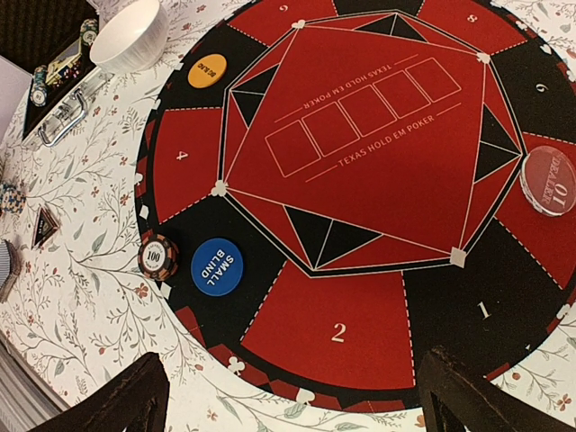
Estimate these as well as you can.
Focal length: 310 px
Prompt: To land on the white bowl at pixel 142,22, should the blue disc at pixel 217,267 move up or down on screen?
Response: Up

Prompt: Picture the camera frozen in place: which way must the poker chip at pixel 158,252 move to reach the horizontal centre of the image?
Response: Right

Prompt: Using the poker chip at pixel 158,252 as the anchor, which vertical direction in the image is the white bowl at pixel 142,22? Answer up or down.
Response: Up

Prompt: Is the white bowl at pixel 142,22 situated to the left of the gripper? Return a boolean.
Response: True

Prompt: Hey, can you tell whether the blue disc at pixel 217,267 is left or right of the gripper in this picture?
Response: Left

